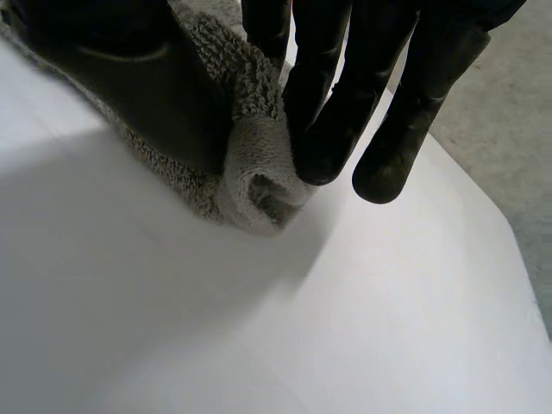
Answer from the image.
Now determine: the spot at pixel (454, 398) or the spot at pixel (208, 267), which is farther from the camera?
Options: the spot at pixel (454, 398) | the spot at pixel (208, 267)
the spot at pixel (454, 398)

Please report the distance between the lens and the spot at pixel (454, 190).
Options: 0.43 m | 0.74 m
0.43 m

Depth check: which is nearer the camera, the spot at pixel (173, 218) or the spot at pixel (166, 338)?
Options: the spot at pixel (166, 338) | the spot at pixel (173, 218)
the spot at pixel (166, 338)

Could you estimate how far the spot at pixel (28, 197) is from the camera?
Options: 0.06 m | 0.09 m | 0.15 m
0.09 m

